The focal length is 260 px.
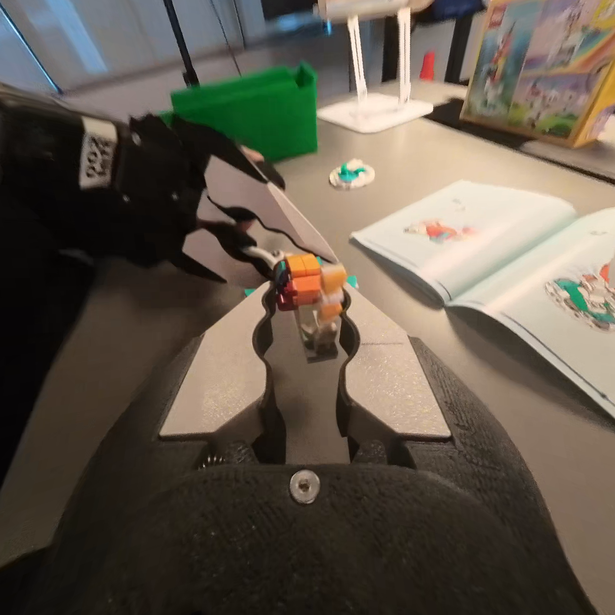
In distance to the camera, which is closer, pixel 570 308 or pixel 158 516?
pixel 158 516

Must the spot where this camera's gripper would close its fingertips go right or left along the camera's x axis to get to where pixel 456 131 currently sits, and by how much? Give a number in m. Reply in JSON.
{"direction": "right", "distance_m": 0.246}

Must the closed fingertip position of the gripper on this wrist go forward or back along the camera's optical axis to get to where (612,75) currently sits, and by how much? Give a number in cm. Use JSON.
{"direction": "forward", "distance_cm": 12.8}

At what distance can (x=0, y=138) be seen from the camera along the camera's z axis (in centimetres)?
10.2

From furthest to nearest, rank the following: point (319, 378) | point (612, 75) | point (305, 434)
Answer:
1. point (612, 75)
2. point (319, 378)
3. point (305, 434)

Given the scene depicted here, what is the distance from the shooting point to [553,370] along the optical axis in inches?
6.33

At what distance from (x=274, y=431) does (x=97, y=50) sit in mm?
3160

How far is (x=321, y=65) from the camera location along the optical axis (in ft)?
7.636

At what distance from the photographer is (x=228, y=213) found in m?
0.172

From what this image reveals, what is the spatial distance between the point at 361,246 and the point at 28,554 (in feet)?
1.034

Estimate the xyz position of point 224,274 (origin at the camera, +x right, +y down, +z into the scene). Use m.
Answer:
(-0.059, -0.023, 0.183)

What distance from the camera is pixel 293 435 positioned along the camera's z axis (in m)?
0.160

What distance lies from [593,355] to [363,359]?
16.7 centimetres

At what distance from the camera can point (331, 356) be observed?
185 mm

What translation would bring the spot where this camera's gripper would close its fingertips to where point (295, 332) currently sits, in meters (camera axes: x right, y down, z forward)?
(-0.009, 0.034, 0.058)

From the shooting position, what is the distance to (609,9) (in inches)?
10.41

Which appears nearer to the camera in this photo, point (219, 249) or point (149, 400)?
point (149, 400)

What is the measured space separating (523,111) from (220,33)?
9.115 feet

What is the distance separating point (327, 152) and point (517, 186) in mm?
289

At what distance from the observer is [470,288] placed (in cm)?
20.9

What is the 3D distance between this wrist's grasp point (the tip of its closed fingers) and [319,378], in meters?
0.070

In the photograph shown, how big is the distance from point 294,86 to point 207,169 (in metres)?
0.324

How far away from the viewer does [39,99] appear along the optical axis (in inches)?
4.71

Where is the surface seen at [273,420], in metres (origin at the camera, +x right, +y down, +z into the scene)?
(-0.022, 0.073, 0.167)

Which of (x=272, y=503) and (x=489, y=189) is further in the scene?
(x=489, y=189)

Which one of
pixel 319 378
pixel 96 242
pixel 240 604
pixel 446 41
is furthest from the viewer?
pixel 446 41

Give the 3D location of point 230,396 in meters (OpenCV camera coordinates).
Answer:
(-0.022, 0.025, 0.073)
